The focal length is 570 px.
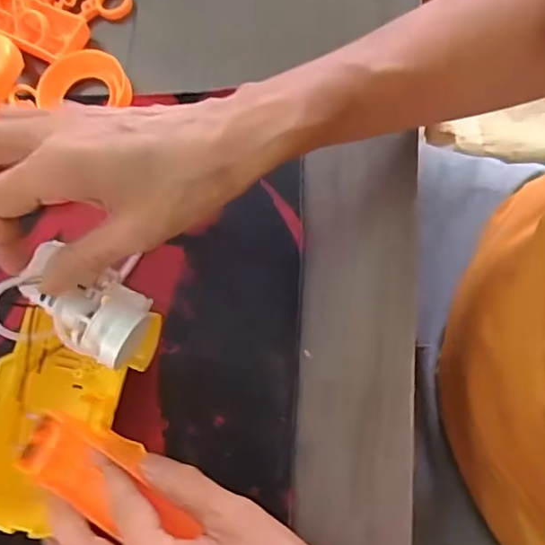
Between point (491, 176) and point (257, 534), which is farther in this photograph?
point (491, 176)

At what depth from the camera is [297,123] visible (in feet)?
0.837

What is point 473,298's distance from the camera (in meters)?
0.391

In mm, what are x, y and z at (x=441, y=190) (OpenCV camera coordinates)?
(141, -68, 475)

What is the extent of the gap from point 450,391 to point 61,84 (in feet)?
1.073

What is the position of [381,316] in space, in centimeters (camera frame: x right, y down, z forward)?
(6.3, 2.6, 32.8)

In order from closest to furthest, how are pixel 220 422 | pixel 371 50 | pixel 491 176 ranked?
pixel 371 50 → pixel 220 422 → pixel 491 176

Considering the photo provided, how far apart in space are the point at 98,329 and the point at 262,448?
0.353 feet

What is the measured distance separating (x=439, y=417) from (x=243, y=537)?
202 millimetres

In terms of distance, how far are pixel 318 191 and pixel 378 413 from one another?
0.133 metres

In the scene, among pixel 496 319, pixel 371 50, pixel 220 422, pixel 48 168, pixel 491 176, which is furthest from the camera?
pixel 491 176

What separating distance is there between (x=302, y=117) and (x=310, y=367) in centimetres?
13.8

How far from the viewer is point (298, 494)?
29.7cm

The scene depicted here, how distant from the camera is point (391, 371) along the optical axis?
317 mm

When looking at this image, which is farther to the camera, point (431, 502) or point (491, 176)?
point (491, 176)

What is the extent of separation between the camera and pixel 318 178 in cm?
34.1

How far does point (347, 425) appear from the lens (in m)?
0.310

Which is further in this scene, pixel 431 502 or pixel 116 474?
pixel 431 502

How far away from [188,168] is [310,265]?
0.372ft

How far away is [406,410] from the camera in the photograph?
30.9 cm

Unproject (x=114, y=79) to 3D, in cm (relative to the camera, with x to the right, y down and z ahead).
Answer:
(-10.0, -12.2, 37.7)

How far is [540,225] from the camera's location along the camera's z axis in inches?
14.40

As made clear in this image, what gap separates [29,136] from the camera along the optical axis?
0.262m
